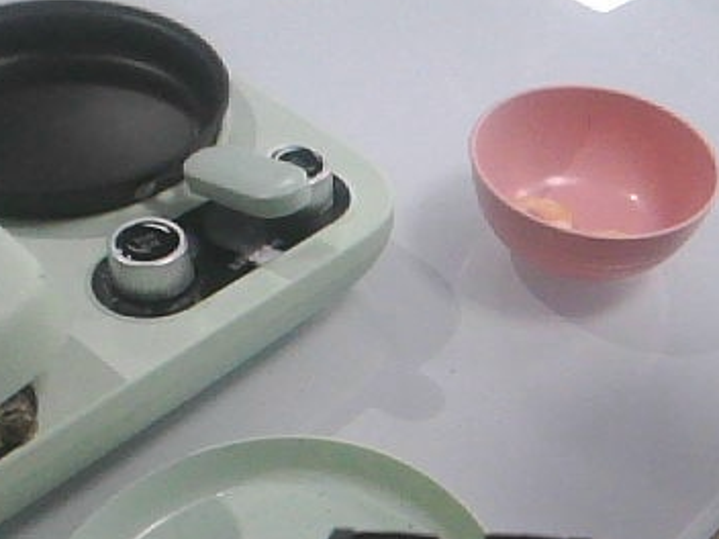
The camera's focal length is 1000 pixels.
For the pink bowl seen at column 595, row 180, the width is 0.135 metres.
